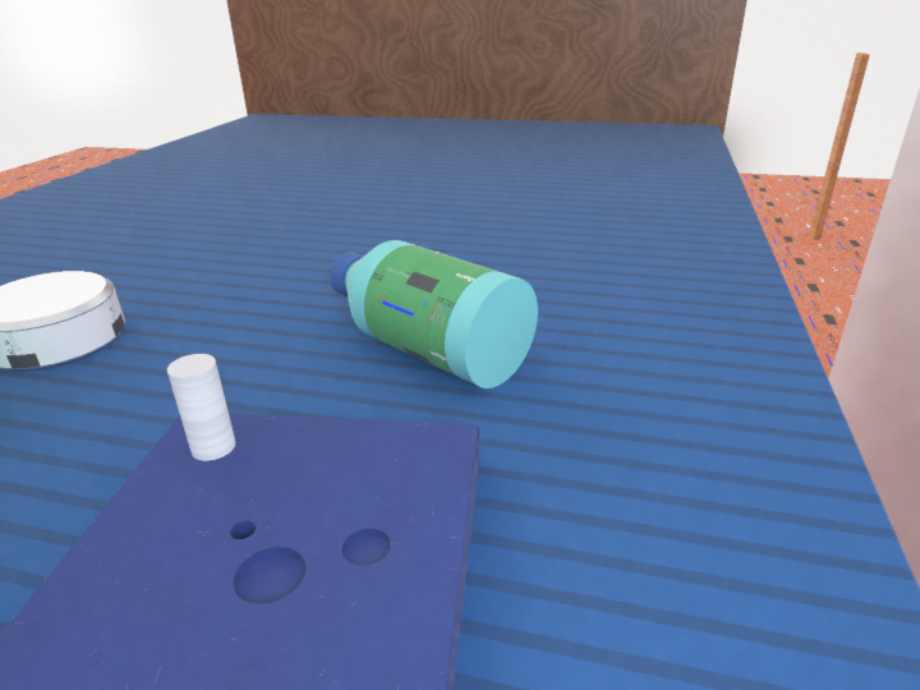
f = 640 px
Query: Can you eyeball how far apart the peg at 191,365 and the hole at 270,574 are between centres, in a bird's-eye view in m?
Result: 0.086
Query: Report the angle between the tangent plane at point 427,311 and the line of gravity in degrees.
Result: 29
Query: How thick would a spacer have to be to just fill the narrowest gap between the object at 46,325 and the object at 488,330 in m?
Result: 0.144
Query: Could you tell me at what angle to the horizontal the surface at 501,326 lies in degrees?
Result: 90
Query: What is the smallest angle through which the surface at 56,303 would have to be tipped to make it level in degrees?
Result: 0
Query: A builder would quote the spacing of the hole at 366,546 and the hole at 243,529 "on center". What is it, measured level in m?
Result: 0.050
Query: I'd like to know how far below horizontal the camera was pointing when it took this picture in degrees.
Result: 30
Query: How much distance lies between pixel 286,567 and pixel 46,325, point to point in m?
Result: 0.256
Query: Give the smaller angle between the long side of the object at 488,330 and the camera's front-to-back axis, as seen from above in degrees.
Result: 47
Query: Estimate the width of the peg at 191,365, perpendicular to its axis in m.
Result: 0.019
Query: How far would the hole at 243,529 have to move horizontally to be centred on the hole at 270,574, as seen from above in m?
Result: 0.027
